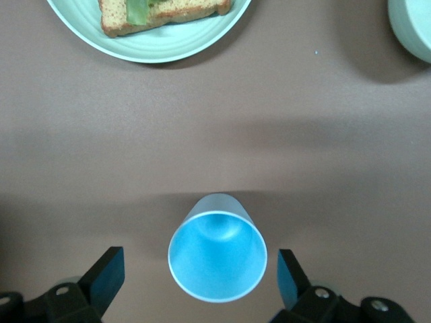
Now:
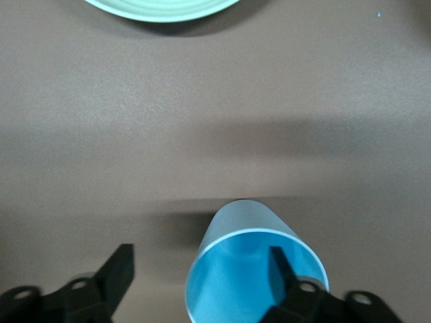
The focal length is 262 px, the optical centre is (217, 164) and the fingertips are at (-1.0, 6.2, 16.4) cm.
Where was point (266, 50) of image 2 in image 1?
[233, 78]
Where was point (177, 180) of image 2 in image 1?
[166, 178]
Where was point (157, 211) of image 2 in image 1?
[151, 203]
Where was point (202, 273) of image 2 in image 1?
[181, 245]
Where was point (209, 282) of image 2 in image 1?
[187, 251]
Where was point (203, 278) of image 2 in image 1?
[181, 248]
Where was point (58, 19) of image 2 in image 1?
[73, 57]
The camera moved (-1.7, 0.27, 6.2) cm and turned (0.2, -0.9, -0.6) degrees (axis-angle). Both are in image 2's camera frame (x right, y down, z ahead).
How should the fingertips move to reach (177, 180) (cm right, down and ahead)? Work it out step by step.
Same point in image 1: (166, 178)
Lens distortion: small
With the camera's turn undone = (166, 178) rotated by (-0.2, 0.9, 0.6) degrees = (170, 178)
Parallax in x = 170 − 177 = -7 px, too small to triangulate
Estimated depth ≈ 21.3 cm
Right of the camera = (x − centre x) × depth / focal length = (177 − 217) × 21.3 / 262 = -3.3 cm
Down from the camera = (y − centre y) × depth / focal length = (180 − 164) × 21.3 / 262 = 1.3 cm
From the fingertips = (right, down, depth) − fingertips = (-3.3, 1.3, 21.3) − (-1.0, 6.2, 16.4) = (-2.3, -4.9, 4.9) cm
Between the fingers? no
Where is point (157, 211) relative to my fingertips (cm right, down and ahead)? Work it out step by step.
Same point in image 1: (151, 203)
Lens distortion: small
With the camera's turn undone = (151, 203) rotated by (-0.2, 0.9, 0.6) degrees = (155, 203)
Parallax in y = 203 − 211 = -8 px, too small to triangulate
Estimated depth ≈ 21.8 cm
Right of the camera = (x − centre x) × depth / focal length = (157 − 217) × 21.8 / 262 = -5.0 cm
Down from the camera = (y − centre y) × depth / focal length = (211 − 164) × 21.8 / 262 = 3.9 cm
From the fingertips = (right, down, depth) − fingertips = (-5.0, 3.9, 21.8) − (-1.0, 6.2, 16.4) = (-4.0, -2.3, 5.4) cm
Between the fingers? no
